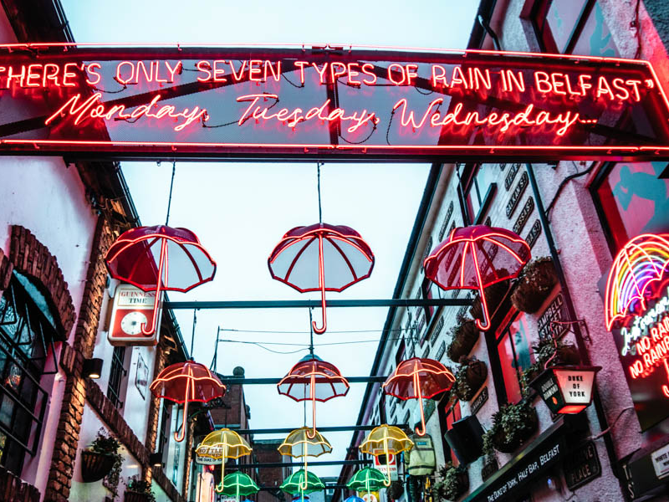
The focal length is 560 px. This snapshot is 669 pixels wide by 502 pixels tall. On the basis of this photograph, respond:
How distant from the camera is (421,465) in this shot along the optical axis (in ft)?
49.0

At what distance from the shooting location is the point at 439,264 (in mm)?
7794

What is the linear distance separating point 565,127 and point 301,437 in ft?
33.7

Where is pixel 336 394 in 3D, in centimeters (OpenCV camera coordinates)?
(4, 281, 1095)

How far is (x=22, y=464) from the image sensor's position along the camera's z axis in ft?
23.8

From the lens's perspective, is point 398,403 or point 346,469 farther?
point 346,469

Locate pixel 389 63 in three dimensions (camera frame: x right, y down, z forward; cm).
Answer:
(60, -207, 618)

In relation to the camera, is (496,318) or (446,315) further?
(446,315)

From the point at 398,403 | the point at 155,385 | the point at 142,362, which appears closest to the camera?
the point at 155,385

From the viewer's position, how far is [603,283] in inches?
241

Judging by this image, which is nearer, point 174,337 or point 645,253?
point 645,253

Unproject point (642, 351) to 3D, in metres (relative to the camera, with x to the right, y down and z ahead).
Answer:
(3.13, 1.02, 5.72)

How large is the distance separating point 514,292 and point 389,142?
4209 millimetres

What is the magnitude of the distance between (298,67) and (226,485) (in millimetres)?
12758

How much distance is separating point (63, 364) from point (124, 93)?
15.3ft

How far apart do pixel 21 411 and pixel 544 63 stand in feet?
25.6

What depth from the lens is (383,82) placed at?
6055 millimetres

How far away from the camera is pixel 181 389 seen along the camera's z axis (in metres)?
9.55

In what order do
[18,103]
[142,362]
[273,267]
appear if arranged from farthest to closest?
1. [142,362]
2. [273,267]
3. [18,103]

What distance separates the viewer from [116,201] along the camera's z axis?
10.8 m

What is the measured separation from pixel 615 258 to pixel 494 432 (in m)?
4.44

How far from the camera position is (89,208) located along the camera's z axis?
9864mm

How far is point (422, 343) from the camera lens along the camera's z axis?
17.3 m
